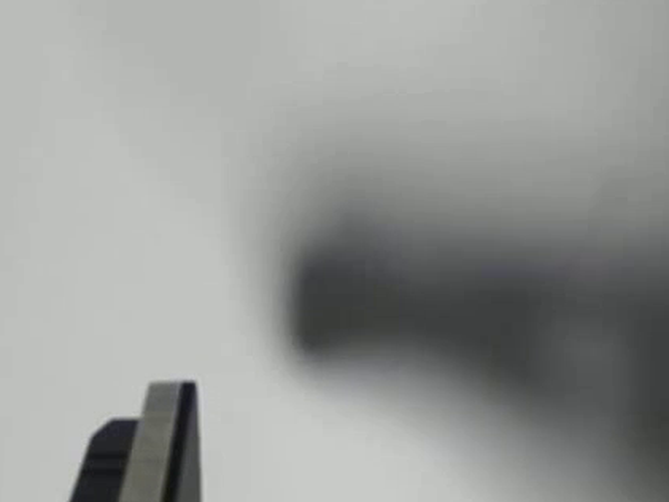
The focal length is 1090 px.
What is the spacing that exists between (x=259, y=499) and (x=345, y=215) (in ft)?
0.194

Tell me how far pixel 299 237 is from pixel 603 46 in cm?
6.2

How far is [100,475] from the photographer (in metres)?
0.131

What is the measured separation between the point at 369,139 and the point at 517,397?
0.162 feet

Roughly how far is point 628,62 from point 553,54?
1.1cm

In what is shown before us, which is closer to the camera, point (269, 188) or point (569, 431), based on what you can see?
point (569, 431)

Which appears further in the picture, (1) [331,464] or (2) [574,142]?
(1) [331,464]

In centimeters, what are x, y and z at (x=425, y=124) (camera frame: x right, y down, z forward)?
(1.5, -2.0, 17.9)

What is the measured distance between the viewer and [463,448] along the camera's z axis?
18.2cm

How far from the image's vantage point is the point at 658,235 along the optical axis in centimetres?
16.1

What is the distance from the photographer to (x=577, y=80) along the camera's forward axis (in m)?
0.165

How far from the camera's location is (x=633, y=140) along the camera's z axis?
0.162 m

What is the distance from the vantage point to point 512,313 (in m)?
0.175

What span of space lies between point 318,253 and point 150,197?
1.58 inches

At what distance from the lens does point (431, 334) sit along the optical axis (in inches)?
7.20

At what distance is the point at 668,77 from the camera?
0.518ft

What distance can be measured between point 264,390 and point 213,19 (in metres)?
0.069

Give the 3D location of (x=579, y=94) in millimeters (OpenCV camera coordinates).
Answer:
(36, -23, 165)

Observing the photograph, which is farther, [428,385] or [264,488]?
[264,488]

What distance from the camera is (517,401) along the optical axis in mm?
176

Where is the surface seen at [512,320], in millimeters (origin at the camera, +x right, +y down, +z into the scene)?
(28, 11, 175)
